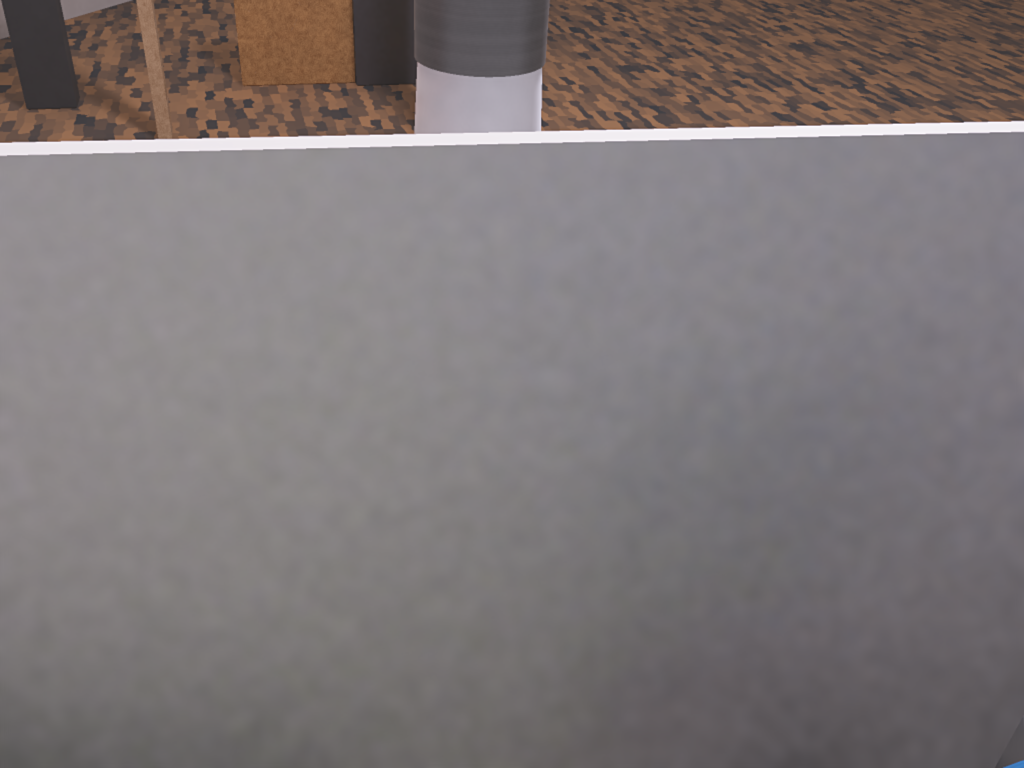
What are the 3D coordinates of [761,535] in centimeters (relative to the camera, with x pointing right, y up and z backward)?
(5.8, -3.5, -22.2)

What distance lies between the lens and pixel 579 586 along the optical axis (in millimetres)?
218

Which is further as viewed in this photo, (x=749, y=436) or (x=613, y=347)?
(x=749, y=436)

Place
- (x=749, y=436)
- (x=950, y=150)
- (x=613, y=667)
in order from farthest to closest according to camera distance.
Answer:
(x=613, y=667) → (x=749, y=436) → (x=950, y=150)

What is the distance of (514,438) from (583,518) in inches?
1.13

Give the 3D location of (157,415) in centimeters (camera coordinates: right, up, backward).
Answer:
(-6.3, -0.6, -17.0)

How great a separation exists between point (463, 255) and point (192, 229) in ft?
0.146

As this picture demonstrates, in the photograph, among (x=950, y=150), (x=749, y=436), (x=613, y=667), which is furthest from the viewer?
(x=613, y=667)

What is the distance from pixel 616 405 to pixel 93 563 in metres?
0.107

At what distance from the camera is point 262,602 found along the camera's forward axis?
0.659 ft

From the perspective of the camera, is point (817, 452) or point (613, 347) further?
point (817, 452)

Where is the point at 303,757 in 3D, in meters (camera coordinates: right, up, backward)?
(-0.051, -0.091, -0.232)

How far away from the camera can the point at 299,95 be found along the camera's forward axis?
9.146 ft

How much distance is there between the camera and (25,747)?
21.1 cm

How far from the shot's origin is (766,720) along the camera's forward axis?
10.43 inches

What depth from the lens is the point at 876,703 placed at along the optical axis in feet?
0.891

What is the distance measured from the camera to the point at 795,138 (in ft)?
0.544

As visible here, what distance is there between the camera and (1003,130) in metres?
0.174

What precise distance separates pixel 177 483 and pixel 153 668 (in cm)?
5.2

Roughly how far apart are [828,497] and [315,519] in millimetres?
116

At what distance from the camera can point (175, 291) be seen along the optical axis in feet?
0.518

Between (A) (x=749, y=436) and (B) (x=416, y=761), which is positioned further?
(B) (x=416, y=761)

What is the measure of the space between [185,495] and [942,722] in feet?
0.759
